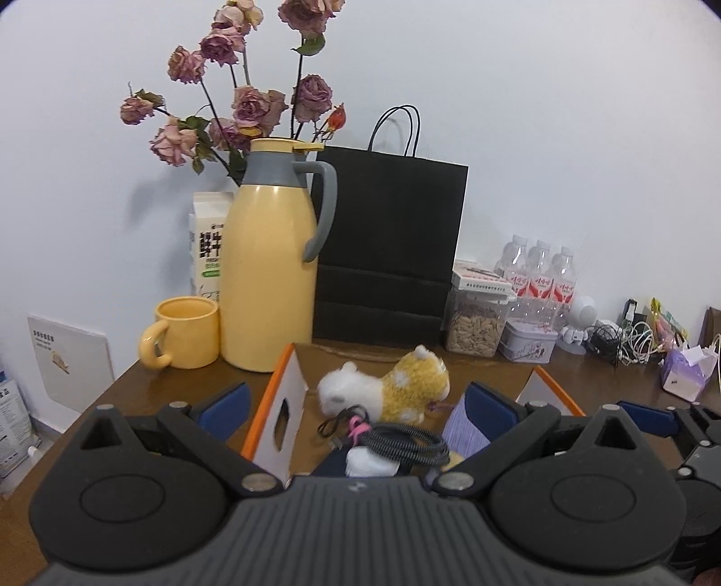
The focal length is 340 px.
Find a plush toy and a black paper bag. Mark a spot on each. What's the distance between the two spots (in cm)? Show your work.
Plush toy: pixel (399, 397), depth ≈ 33.2 cm
Black paper bag: pixel (386, 255), depth ≈ 55.3 cm
Gap in the image plane ≈ 17.5 cm
Depth gap = 55.3 − 33.2 = 22.1 cm
Total distance = √(gap in the image plane² + depth gap²) = √(17.5² + 22.1²) = 28.2 cm
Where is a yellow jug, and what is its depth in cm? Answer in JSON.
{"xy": [274, 240], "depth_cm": 40.0}
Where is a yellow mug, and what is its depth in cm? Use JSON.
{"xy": [186, 330], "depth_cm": 40.4}
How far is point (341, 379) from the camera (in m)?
0.331
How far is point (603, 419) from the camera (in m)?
0.074
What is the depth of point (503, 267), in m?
0.646
